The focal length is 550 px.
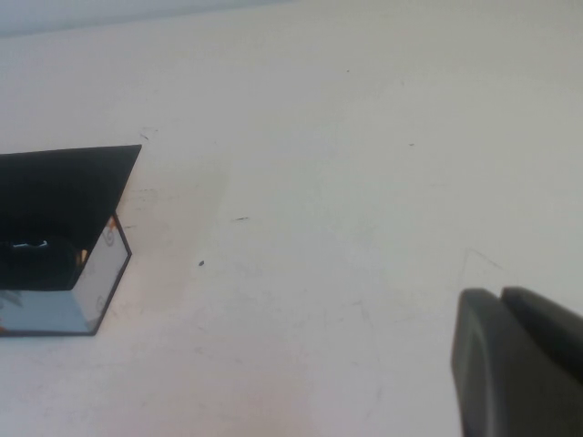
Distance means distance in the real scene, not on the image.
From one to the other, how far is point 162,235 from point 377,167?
16.2 centimetres

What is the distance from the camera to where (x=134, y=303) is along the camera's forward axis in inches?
12.69

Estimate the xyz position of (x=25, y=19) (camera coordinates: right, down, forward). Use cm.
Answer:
(-33.2, -26.4, 70.9)

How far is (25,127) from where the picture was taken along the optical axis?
510 millimetres

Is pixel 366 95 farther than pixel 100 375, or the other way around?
pixel 366 95

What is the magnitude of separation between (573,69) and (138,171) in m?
0.39

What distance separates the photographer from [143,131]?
0.48 meters

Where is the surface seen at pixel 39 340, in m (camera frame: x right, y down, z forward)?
(-0.136, 0.065, 0.308)

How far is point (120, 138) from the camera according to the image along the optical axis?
0.48 meters

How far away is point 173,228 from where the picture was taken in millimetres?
373

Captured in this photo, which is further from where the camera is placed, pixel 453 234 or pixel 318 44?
pixel 318 44

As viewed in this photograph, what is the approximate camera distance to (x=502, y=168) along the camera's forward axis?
386 mm

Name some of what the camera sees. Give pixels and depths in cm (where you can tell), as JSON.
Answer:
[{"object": "glasses", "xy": [28, 246]}, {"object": "case", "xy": [63, 186], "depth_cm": 35.2}]

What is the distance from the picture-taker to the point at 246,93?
1.706 feet

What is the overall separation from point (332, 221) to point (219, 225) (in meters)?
0.08

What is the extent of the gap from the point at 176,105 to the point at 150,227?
0.18 metres

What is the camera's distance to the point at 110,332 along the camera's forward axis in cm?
30.7

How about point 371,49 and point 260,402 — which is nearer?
point 260,402
